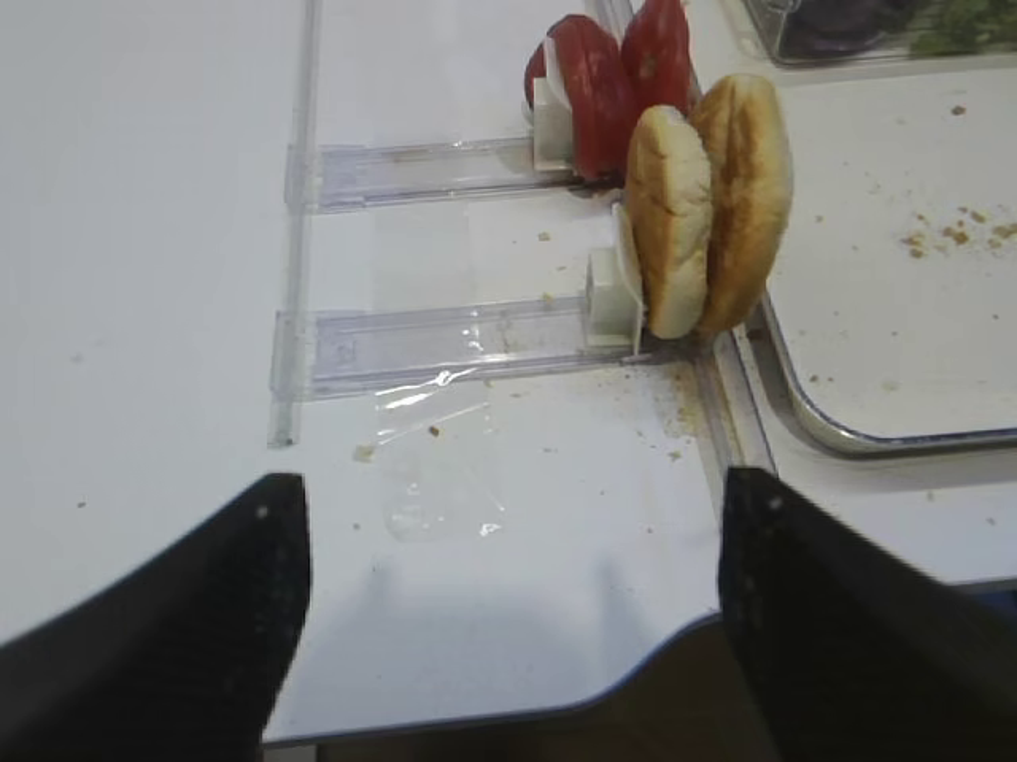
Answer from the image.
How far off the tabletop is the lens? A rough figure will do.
~27 cm
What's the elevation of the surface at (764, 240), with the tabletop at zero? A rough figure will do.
~8 cm
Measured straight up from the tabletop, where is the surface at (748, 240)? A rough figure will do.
~8 cm
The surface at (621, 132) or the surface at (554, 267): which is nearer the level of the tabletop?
The surface at (554, 267)
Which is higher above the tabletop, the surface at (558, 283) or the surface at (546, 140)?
The surface at (546, 140)
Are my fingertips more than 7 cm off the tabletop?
Yes
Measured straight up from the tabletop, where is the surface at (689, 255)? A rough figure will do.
~7 cm
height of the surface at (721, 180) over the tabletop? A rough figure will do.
~8 cm
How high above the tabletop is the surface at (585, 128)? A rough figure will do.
~4 cm
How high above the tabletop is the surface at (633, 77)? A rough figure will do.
~4 cm
